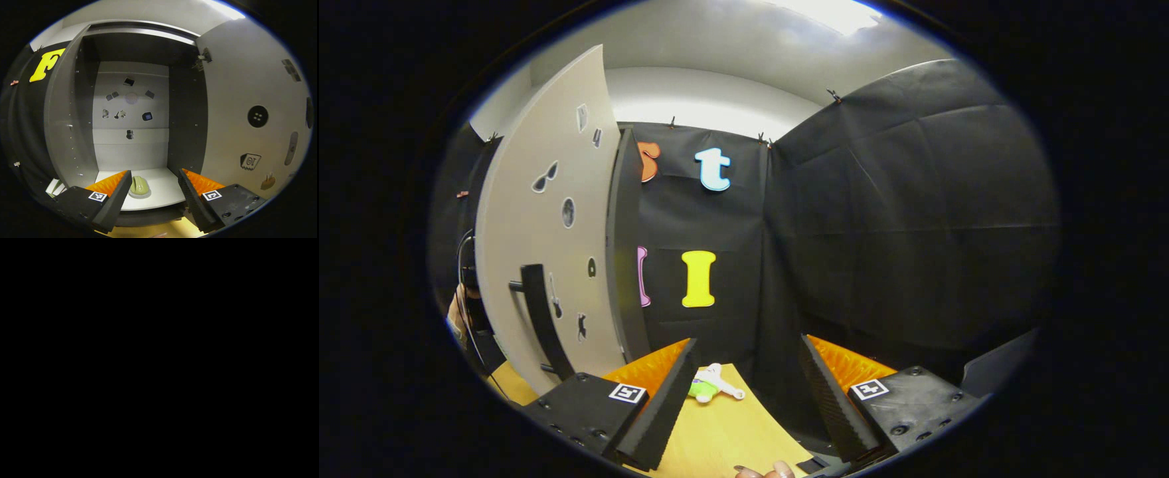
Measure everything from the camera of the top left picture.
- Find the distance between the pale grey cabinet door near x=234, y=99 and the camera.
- about 17.1 centimeters
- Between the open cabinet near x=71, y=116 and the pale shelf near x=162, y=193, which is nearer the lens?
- the open cabinet
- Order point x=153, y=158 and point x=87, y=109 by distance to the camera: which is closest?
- point x=87, y=109
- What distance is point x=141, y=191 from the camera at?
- about 27.4 centimeters
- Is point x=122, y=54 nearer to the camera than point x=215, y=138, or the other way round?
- point x=215, y=138
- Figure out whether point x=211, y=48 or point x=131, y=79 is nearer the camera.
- point x=211, y=48
